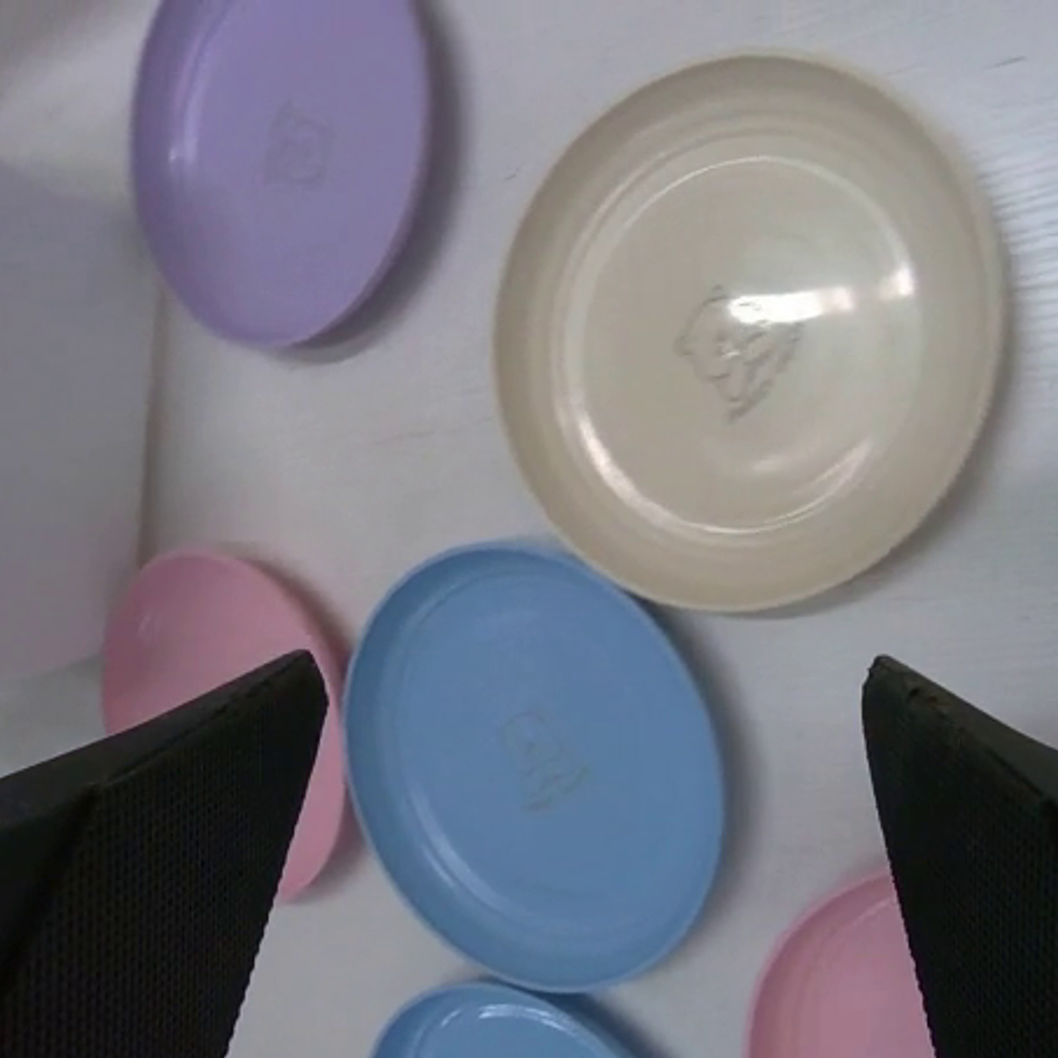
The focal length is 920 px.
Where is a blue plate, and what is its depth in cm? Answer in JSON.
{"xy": [538, 764], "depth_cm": 41.8}
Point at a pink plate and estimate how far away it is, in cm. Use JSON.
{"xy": [204, 617], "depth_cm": 51.3}
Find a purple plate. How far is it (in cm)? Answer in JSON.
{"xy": [283, 110], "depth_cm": 44.7}
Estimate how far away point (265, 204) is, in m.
0.46
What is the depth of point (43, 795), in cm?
8.7
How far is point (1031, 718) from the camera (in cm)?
31.7
